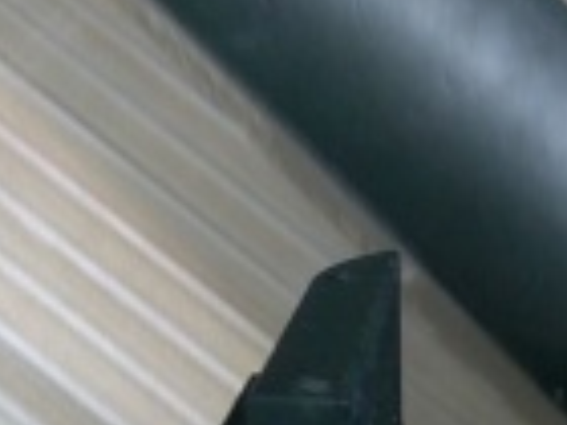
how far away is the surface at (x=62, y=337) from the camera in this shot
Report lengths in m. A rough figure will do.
0.19 metres
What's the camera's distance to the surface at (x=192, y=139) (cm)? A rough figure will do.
20 centimetres
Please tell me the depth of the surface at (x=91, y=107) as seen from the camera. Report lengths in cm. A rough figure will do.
21 centimetres
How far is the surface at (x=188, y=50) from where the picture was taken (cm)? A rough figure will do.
21 centimetres
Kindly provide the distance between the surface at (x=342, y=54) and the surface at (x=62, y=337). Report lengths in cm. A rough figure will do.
9 centimetres
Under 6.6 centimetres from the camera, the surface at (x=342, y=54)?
No
